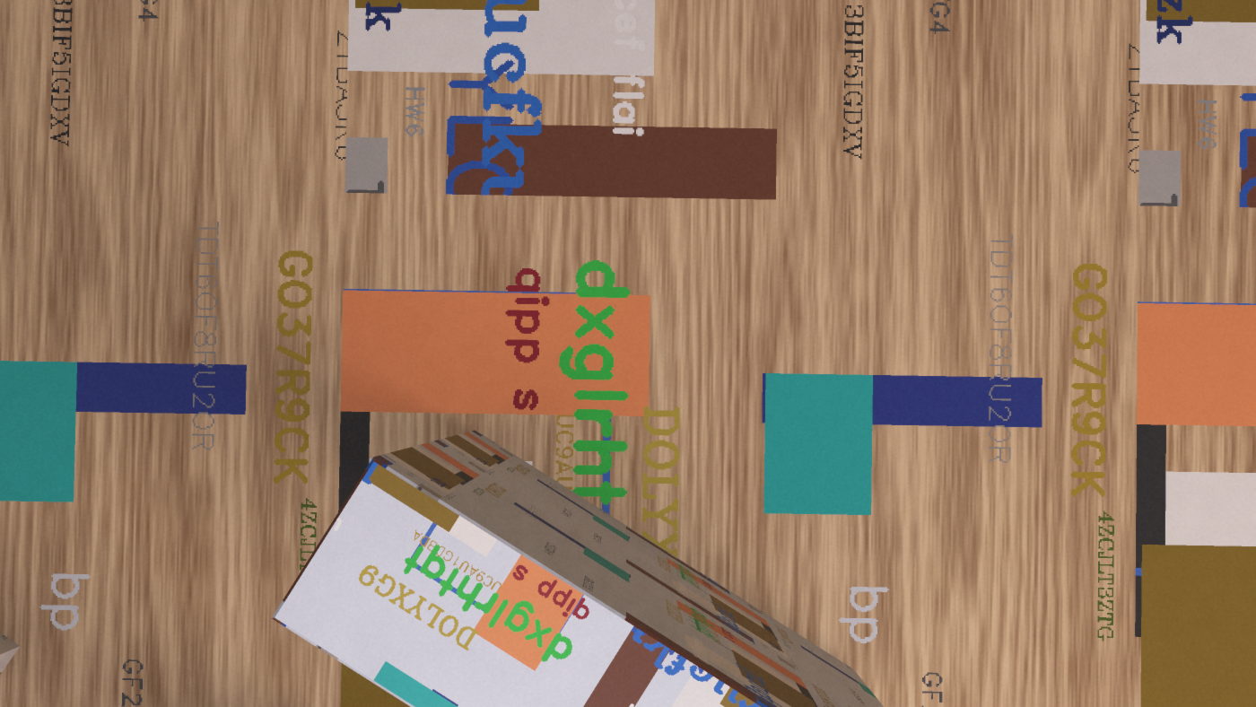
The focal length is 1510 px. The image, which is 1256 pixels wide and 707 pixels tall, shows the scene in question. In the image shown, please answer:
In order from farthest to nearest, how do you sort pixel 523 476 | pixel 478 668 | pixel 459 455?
1. pixel 523 476
2. pixel 459 455
3. pixel 478 668

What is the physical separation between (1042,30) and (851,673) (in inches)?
11.69

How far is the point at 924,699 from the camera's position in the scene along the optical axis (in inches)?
26.41

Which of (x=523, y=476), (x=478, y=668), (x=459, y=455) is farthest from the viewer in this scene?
(x=523, y=476)

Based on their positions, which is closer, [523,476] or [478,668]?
[478,668]

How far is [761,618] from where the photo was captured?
0.63m

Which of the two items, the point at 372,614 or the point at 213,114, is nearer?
the point at 372,614

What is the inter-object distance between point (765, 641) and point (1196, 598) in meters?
0.23

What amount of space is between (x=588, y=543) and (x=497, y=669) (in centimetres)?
11.9

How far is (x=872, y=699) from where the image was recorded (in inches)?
23.26

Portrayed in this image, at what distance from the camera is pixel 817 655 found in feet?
2.06

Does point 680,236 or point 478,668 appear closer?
point 478,668

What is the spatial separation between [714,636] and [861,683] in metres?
0.17

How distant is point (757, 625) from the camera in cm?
59.5

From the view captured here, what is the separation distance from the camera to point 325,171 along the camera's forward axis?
2.219 ft

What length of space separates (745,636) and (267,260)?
285 mm

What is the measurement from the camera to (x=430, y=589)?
1.314ft

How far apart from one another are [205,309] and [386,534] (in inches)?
12.13

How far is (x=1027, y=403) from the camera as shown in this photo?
26.53 inches

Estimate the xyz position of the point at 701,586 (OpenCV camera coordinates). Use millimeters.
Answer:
(29, 94, 610)

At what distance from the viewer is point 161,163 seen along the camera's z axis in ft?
2.22

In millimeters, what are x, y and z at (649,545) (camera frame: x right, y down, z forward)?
(9, 82, 649)

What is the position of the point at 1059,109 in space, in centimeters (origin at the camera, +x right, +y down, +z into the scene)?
(19.3, -10.9, 67.7)
